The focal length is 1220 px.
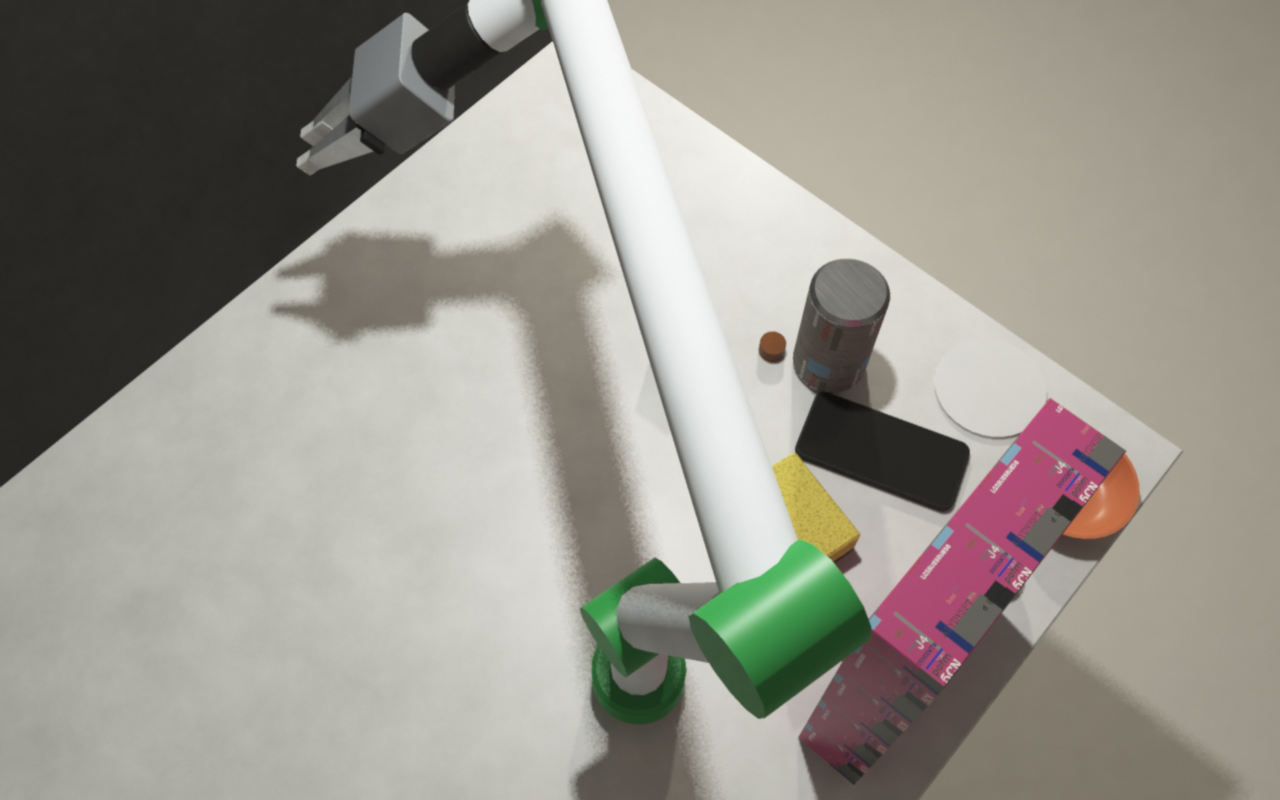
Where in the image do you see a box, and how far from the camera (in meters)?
(959, 588), 0.687 meters

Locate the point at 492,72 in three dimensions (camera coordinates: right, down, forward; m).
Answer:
(-0.148, -0.328, 1.218)

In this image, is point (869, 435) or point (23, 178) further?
point (869, 435)

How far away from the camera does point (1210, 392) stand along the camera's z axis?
1902mm

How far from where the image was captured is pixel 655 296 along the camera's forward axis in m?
0.64

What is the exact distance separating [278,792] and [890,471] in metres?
0.55

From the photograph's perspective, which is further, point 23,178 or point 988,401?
point 988,401

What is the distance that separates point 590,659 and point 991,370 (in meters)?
0.44

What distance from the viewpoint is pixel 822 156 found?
2107mm

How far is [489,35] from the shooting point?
33.45 inches

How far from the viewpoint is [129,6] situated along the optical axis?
83.3 centimetres

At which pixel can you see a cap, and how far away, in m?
(772, 346), 1.086 m

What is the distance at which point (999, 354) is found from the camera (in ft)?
3.60

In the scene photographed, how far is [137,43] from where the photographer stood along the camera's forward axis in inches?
33.76

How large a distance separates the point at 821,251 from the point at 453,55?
1.411 feet

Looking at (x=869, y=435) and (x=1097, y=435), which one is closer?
(x=1097, y=435)

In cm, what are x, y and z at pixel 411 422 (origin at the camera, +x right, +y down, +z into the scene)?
(-20.0, 2.0, 106.5)

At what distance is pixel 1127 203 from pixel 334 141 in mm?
1568

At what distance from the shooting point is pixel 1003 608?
0.68 m
